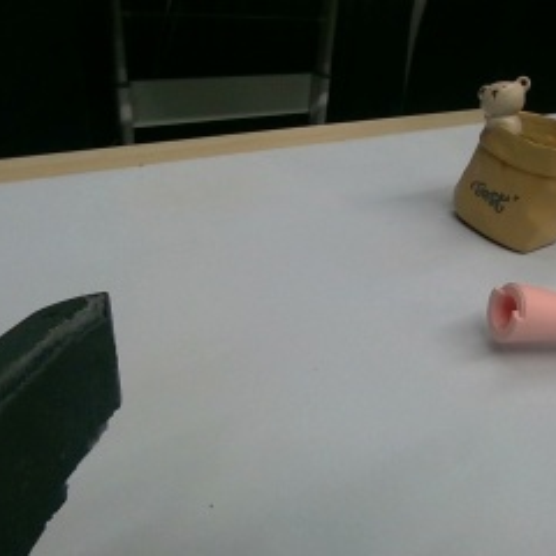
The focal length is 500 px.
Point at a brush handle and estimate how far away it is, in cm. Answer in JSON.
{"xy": [536, 316], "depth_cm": 24.5}
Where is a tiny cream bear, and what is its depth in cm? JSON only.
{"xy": [499, 96], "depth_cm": 33.0}
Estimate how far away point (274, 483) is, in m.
0.190
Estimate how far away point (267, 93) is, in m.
1.918
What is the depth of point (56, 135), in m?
1.352
